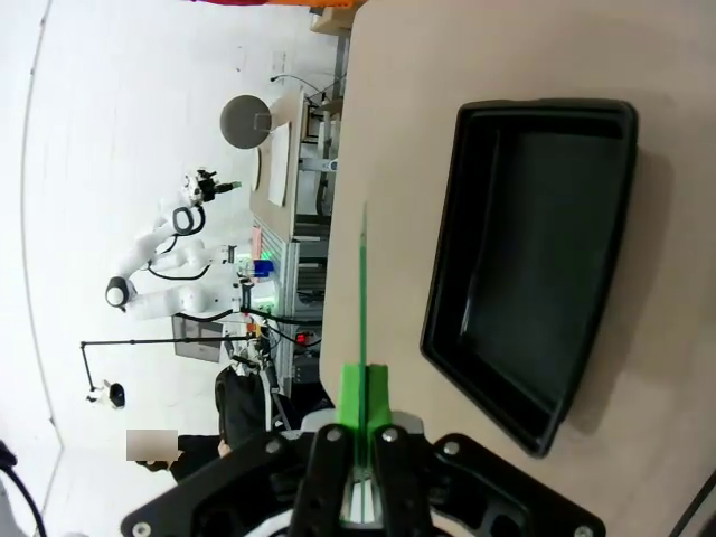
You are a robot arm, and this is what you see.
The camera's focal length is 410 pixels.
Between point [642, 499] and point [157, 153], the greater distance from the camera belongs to point [157, 153].
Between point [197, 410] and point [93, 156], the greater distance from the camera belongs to point [197, 410].
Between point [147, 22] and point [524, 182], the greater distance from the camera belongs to point [147, 22].
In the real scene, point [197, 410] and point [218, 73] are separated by 266 cm, point to point.
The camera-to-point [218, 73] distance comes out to 261 cm.
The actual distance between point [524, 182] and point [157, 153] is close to 296 cm.
